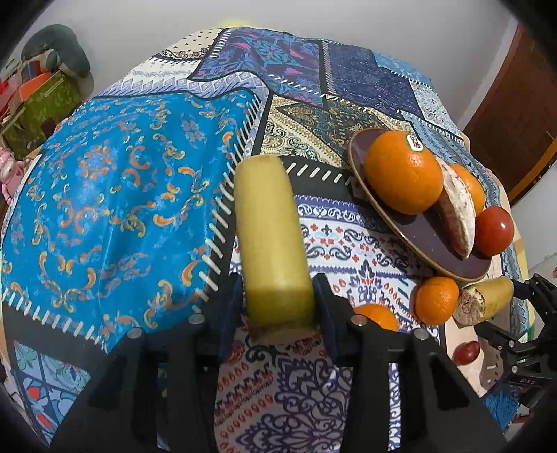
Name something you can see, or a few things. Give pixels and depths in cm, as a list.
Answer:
- mandarin [436,305]: 10.4 cm
- plate [428,240]: 14.7 cm

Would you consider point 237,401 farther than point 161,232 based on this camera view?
No

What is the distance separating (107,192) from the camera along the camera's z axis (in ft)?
0.354

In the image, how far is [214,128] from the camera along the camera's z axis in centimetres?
16.9

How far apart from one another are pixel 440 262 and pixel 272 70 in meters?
0.312

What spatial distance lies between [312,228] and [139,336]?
117 millimetres

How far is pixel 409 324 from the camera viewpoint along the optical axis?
11.8cm

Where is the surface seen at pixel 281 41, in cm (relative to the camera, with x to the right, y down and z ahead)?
(0.4, -36.3, 31.0)

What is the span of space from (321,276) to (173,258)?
8.7 cm

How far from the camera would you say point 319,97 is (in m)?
0.260

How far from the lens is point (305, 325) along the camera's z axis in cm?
9.3

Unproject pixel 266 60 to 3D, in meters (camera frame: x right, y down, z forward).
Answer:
(-0.019, -0.250, 0.256)

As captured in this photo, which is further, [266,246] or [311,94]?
[311,94]

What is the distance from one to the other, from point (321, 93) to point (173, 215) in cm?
26.6

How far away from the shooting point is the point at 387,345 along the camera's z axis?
0.061 metres

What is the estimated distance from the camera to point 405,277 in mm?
137

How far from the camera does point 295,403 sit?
0.287ft

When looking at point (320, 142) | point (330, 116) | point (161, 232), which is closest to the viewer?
point (161, 232)
